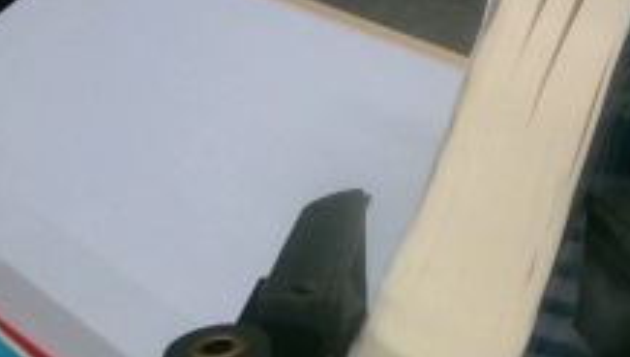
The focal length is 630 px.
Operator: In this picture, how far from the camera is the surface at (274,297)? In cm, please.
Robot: 7.5 cm
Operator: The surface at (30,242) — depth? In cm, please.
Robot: 44.9 cm
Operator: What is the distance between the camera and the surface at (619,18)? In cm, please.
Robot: 8.1 cm
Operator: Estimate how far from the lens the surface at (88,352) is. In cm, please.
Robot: 39.0 cm
